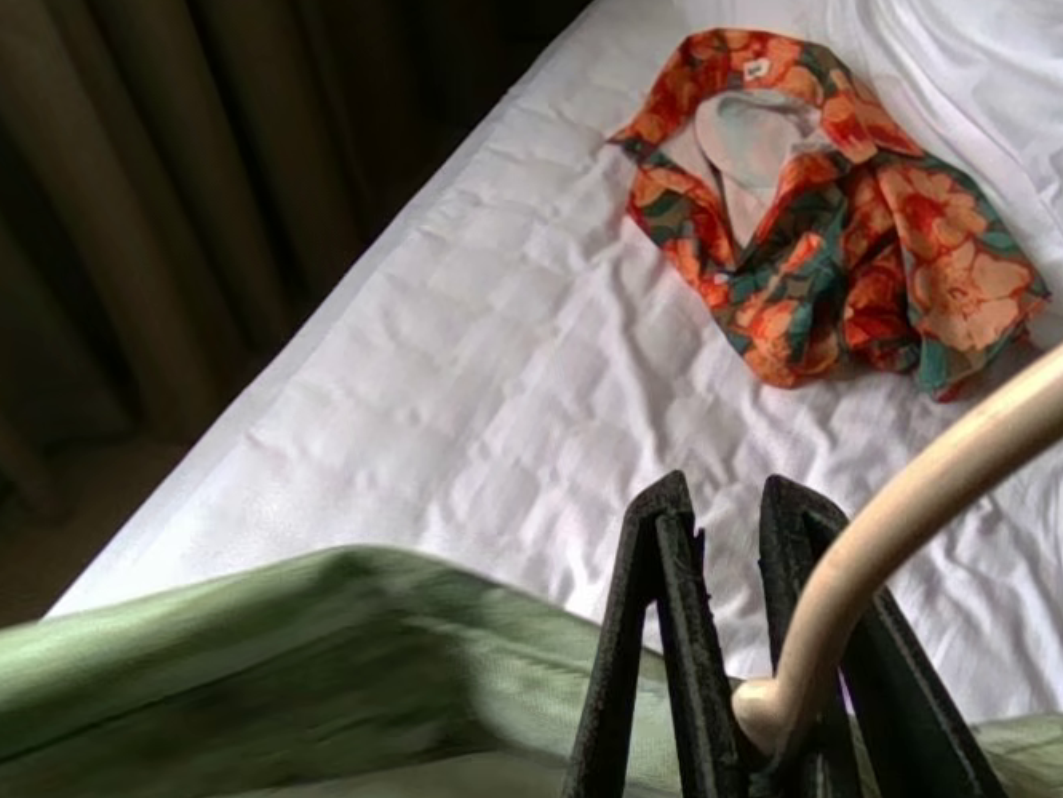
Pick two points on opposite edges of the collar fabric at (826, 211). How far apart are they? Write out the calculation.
Actual size ≈ 22.0 cm
Endpoints: (712, 312), (909, 139)
Size in the image = √((909 - 712)² + (312 - 139)²) = 262 px
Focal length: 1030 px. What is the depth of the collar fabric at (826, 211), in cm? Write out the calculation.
Depth = focal length × actual size / size in the image = 1030 × 22.0 / 262 = 86.5 cm
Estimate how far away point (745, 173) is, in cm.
92.2
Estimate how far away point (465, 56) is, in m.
1.83
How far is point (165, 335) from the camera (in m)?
1.47
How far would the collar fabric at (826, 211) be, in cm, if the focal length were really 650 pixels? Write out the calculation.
Depth = focal length × actual size / size in the image = 650 × 22.0 / 262 = 54.6 cm
